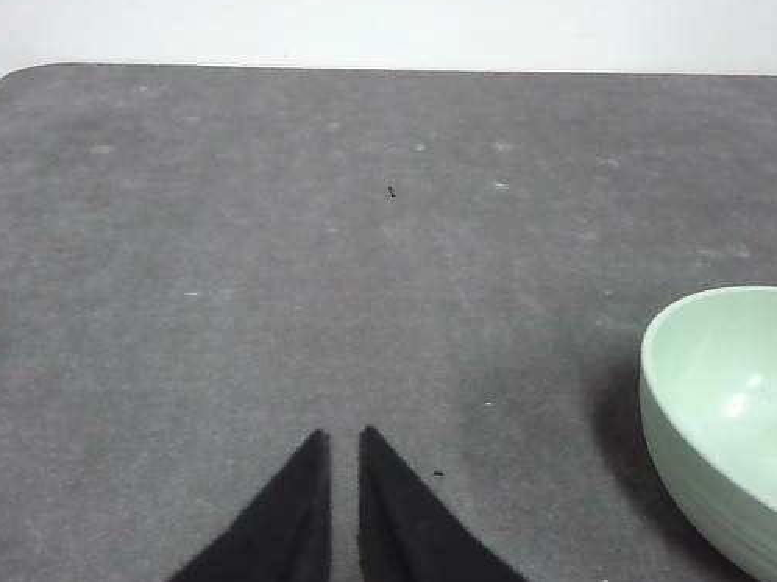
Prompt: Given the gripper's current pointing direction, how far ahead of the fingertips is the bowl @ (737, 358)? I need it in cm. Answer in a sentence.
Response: Looking down the gripper's axis, the fingertips are behind the bowl @ (737, 358) by 15.9 centimeters.

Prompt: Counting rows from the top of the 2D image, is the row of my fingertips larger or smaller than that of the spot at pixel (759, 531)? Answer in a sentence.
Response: The row number is smaller for the fingertips.

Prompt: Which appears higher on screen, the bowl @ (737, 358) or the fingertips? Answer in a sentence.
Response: In the photo, the bowl @ (737, 358) appears higher than the fingertips.

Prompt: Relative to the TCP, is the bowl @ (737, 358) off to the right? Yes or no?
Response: Yes

